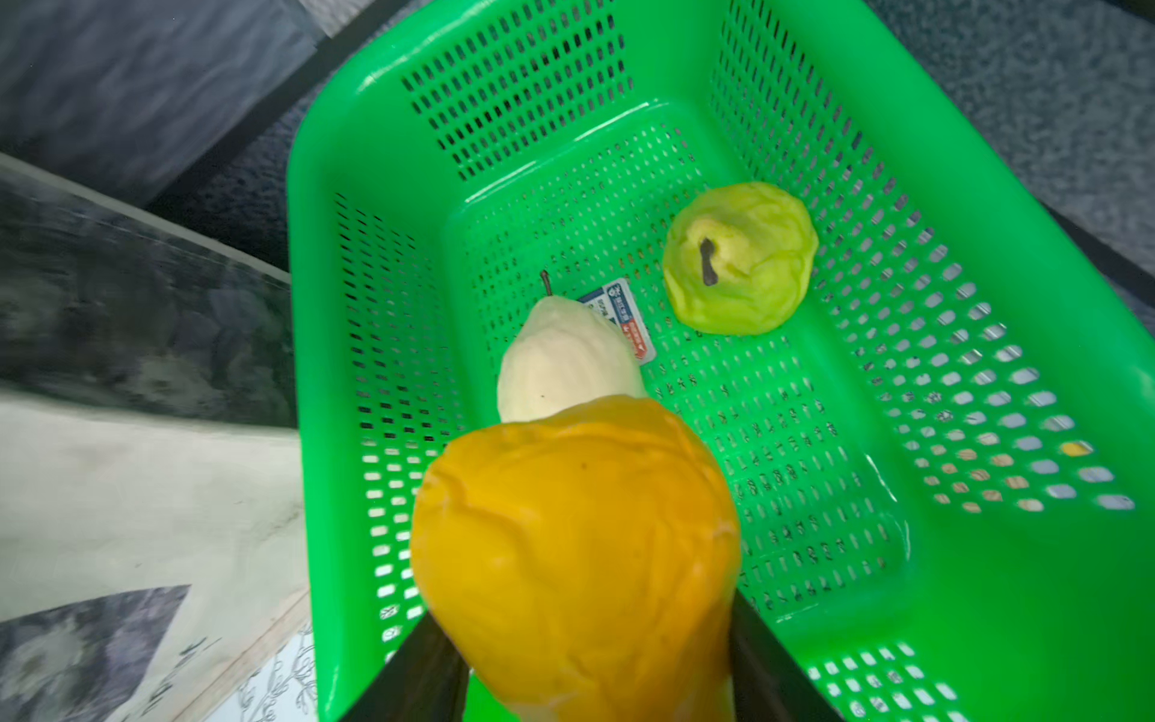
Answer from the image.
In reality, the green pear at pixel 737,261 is 66 mm wide.
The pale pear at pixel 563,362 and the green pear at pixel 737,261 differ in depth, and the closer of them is the green pear.
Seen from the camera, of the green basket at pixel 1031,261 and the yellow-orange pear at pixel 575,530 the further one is the green basket.
